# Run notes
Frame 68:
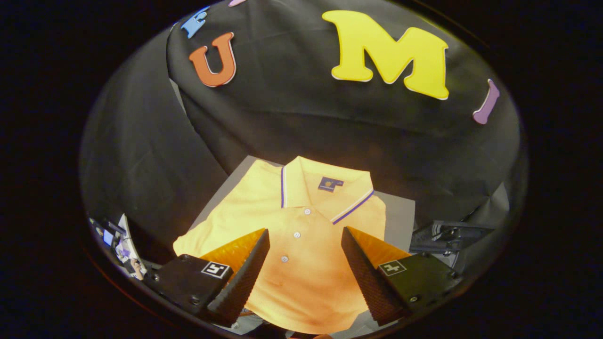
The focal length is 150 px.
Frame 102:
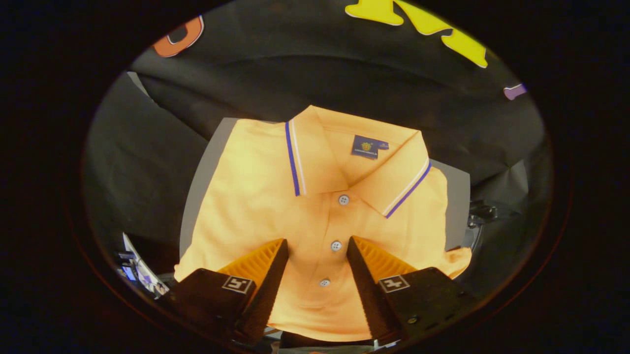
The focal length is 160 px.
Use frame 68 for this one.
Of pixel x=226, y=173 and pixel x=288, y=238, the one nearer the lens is pixel x=288, y=238.
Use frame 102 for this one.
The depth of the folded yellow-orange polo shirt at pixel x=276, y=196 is 13.5 centimetres.
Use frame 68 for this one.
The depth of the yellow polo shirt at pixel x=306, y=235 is 18.1 centimetres.
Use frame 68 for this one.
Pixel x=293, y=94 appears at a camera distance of 43.3 centimetres.
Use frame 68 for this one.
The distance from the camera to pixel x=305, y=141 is 63.1 centimetres.
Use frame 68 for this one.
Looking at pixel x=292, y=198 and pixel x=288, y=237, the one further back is pixel x=292, y=198.
